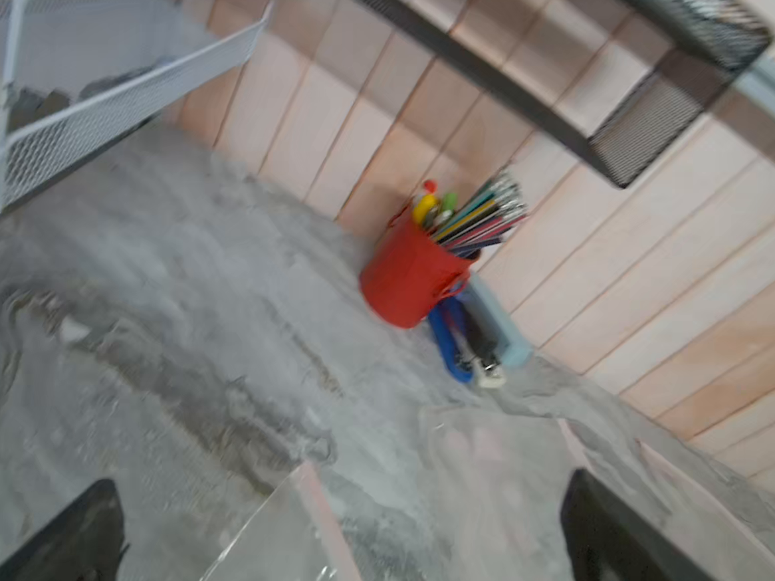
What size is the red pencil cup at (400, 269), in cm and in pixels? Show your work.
True size ~ 8.2 cm
Edges: (376, 250), (440, 300)
Apparent size = sqrt((440 - 376)**2 + (300 - 250)**2) = 81 px
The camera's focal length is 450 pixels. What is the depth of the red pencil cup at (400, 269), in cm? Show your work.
Distance = focal length * true size / apparent size = 450 * 8.2 / 81 = 45.6 cm
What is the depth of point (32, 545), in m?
0.07
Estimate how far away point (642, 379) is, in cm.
62.4
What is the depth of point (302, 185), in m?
0.58
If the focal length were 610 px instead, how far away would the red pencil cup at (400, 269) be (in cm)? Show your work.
Distance = focal length * true size / apparent size = 610 * 8.2 / 81 = 61.8 cm
